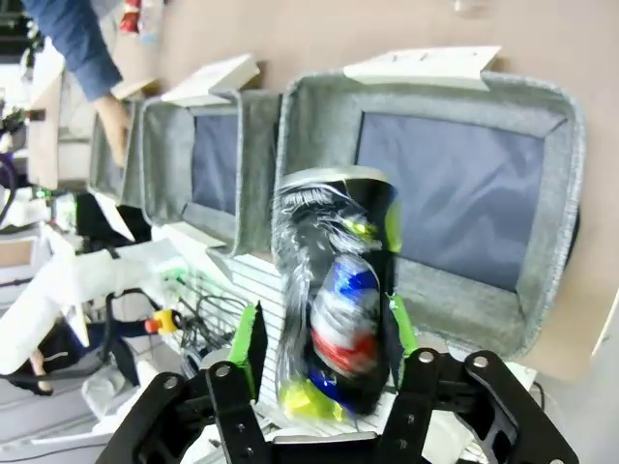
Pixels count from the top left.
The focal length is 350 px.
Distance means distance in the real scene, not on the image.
The straight-line distance between the point at (599, 120) and the point at (47, 430) is 4.41 meters.
The range from the camera to the point at (47, 430) is 2.57 meters.
Between the point at (79, 126) and the point at (35, 124), the greater distance from the camera belongs to the point at (79, 126).
From the camera, the point at (84, 330) is more distant than the point at (599, 120) by 1.36 meters.
The camera depth at the point at (235, 387) is 0.10 meters.
The point at (136, 209) has a depth from the camera of 0.72 meters.
The distance from the point at (84, 330) to the point at (79, 126) is 1.73 meters.
